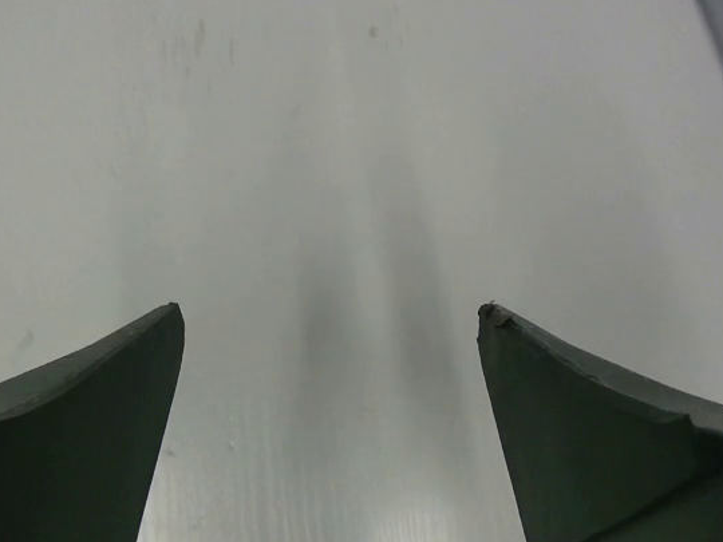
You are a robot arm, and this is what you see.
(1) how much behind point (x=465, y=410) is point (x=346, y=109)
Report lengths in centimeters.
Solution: 3.7 cm
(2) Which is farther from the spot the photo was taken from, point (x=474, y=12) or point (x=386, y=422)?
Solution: point (x=474, y=12)
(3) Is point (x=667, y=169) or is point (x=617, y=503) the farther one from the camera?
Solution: point (x=667, y=169)
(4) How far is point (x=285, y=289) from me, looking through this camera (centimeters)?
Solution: 23.9 cm
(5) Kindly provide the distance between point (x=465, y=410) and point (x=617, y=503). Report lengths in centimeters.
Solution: 15.1 cm
